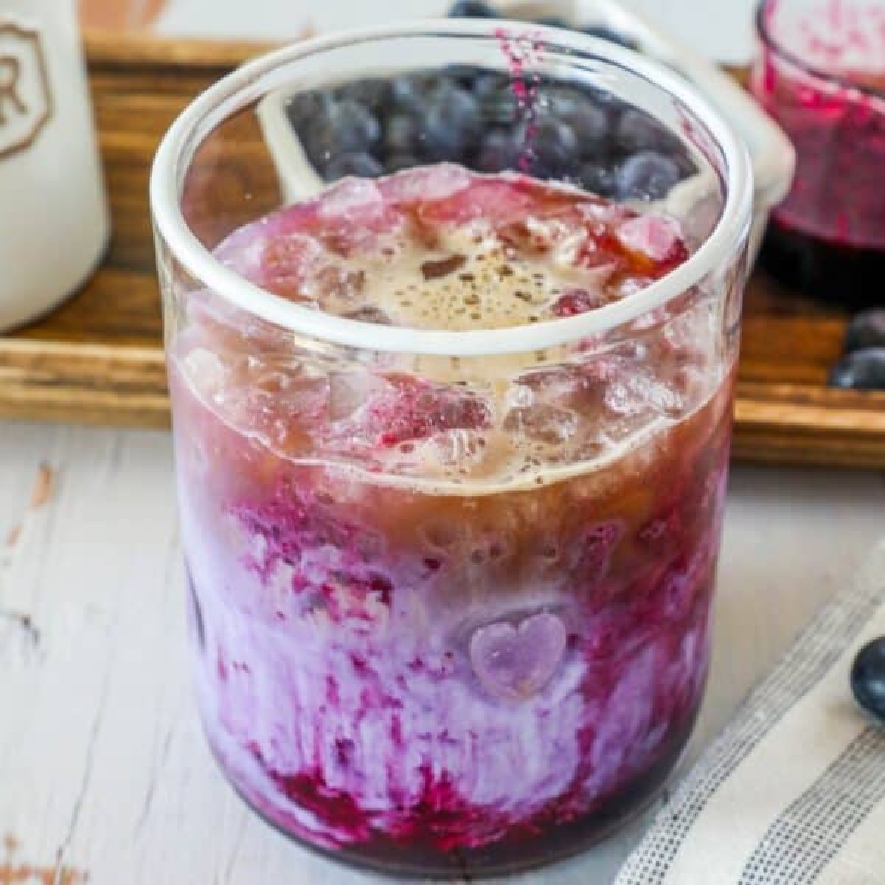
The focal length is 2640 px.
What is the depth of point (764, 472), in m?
0.509
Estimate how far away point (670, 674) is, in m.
0.405
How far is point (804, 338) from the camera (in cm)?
53.4
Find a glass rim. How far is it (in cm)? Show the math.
Position in the image: (441, 338)
Endpoints: (154, 201), (751, 205)
Size in the image = √((751 − 154)² + (205 − 201)²) = 597 px
Physical size ≈ 8.3 cm
Distance = focal length × physical size ÷ size in the image = 2640 × 8.3 ÷ 597 = 36.7 cm
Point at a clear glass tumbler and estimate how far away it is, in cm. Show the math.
Position in the image: (447, 446)
Endpoints: (447, 870), (453, 21)
Size in the image = √((453 − 447)² + (870 − 21)²) = 849 px
Physical size ≈ 12.5 cm
Distance = focal length × physical size ÷ size in the image = 2640 × 12.5 ÷ 849 = 38.9 cm
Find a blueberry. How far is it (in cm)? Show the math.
Position in the image: (450, 123)
Endpoints: (446, 158), (456, 86)
Size in the image = √((456 − 446)² + (158 − 86)²) = 73 px
Physical size ≈ 1.2 cm
Distance = focal length × physical size ÷ size in the image = 2640 × 1.2 ÷ 73 = 43.4 cm
